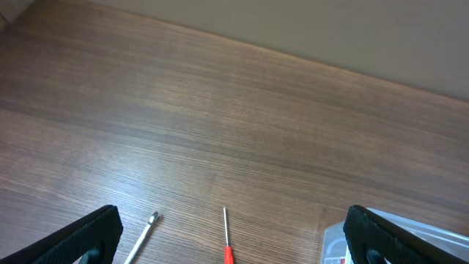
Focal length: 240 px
**A card covers exactly one half of the image, right or left. Which half must it be if the silver shaft at pixel [155, 216] is showing?**
right

**Is it true that the silver shaft at pixel [155, 216] is anywhere but the right half of the image?**
yes

